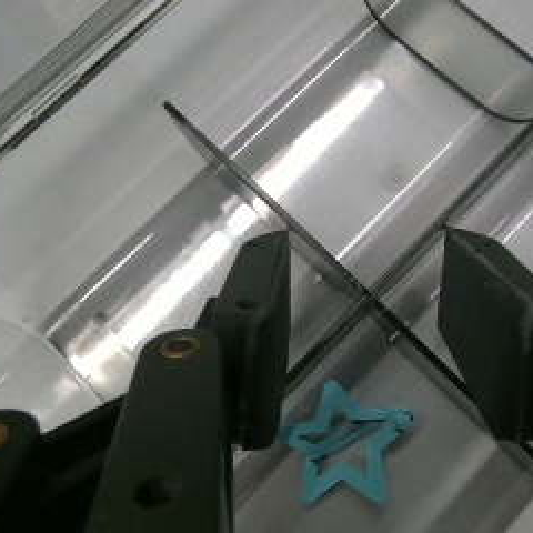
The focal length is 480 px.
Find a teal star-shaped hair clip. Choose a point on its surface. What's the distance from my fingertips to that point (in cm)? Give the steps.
Where the fingertips would meet: pixel (376, 275), depth ≈ 11.2 cm
Teal star-shaped hair clip: pixel (383, 420), depth ≈ 10.4 cm
Ahead = object depth - fingertip depth = 10.4 - 11.2 = -0.8 cm
Right of the fingertips ≈ 0.1 cm
Down from the fingertips ≈ 3.1 cm
Total distance = sqrt(ahead^2 + right^2 + down^2) = sqrt((-0.8)^2 + 0.1^2 + 3.1^2) = 3.2 cm
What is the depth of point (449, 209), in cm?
11.9
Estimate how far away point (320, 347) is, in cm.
11.2
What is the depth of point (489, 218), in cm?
11.8
